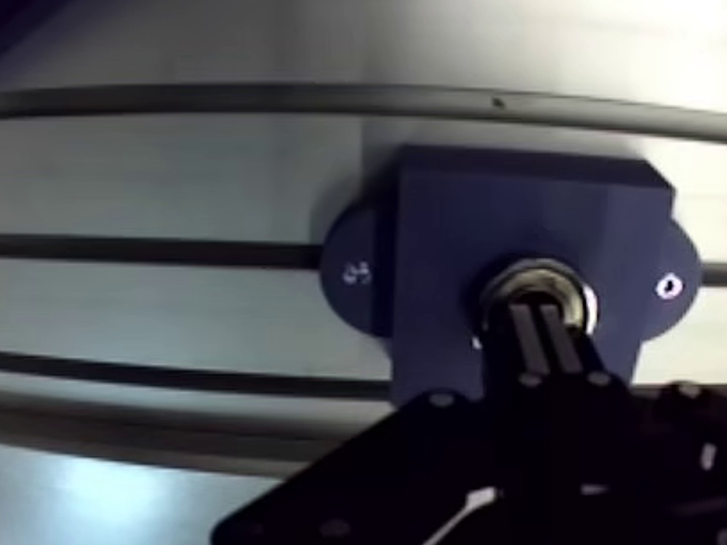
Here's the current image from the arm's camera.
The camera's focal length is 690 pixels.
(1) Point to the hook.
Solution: I'd need a view that shows the hook, and this one doesn't.
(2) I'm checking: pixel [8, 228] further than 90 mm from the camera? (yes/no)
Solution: Yes
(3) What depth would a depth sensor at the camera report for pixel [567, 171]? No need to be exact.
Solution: About 177 mm
